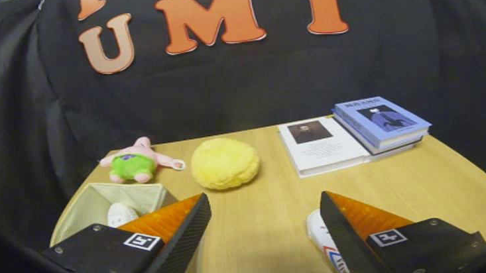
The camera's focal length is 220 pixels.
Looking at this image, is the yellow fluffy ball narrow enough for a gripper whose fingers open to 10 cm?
No.

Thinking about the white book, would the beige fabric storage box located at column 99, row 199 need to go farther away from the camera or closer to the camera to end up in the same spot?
Farther.

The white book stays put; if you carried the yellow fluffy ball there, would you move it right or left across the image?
Right.

